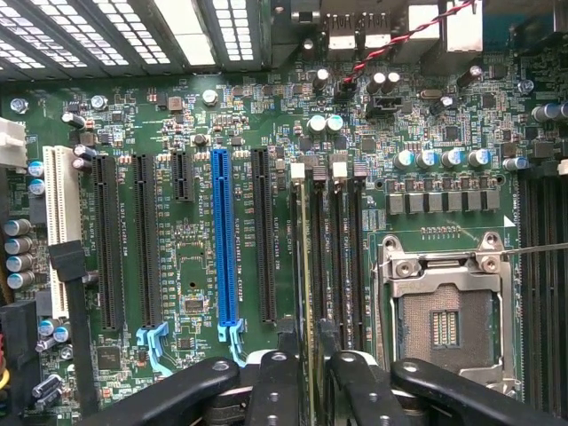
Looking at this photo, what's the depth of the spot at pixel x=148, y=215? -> 7.1 inches
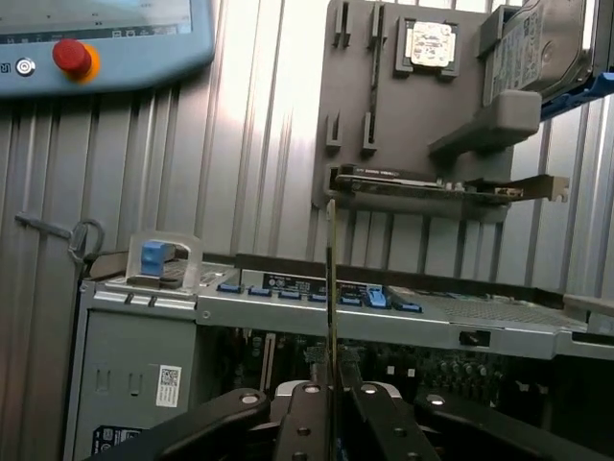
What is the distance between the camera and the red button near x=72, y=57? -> 12.9 inches
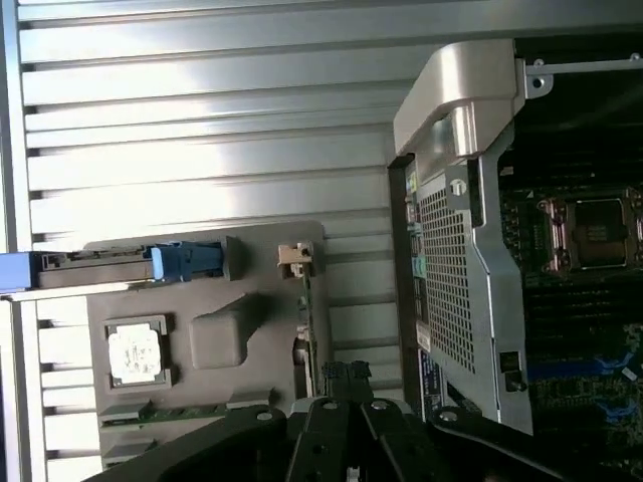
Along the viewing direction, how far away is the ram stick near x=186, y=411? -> 13.7 inches
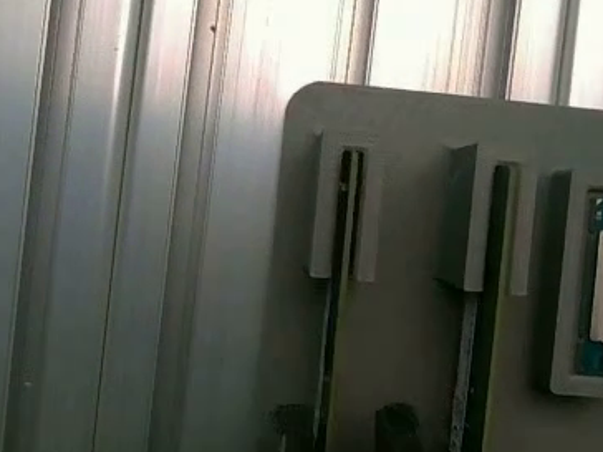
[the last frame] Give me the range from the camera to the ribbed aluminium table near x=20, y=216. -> 7.1 inches
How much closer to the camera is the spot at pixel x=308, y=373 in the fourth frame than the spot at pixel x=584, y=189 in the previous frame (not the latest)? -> 6.8 inches
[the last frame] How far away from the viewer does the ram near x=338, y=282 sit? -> 6.2 inches
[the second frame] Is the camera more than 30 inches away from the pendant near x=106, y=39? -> no
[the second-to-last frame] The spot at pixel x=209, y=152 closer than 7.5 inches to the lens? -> no
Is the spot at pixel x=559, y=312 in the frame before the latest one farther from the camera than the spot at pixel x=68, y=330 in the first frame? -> yes
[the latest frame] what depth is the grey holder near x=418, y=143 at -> 6.9 inches
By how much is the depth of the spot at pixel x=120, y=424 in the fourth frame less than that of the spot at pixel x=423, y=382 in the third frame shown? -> 6.3 inches
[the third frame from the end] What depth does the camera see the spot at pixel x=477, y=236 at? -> 15.8 inches
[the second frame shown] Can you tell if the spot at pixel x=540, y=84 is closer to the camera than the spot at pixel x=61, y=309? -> yes
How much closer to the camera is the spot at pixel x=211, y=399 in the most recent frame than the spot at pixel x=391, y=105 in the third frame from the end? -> 8.0 inches
